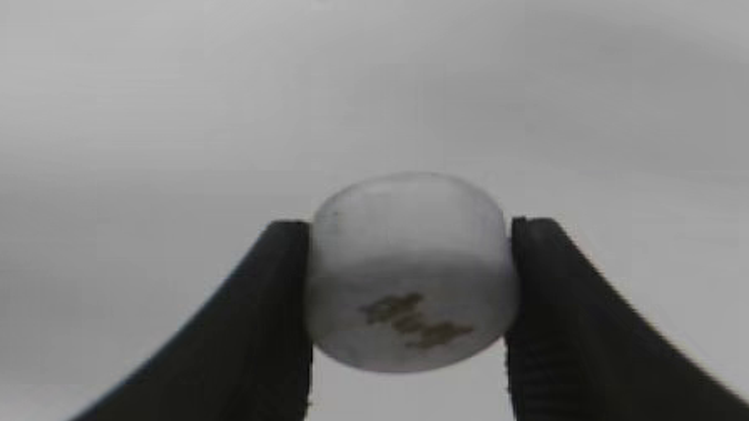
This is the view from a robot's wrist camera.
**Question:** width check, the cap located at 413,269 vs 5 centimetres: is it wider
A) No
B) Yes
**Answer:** A) No

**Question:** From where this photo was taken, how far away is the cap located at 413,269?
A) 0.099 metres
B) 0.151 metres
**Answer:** A) 0.099 metres

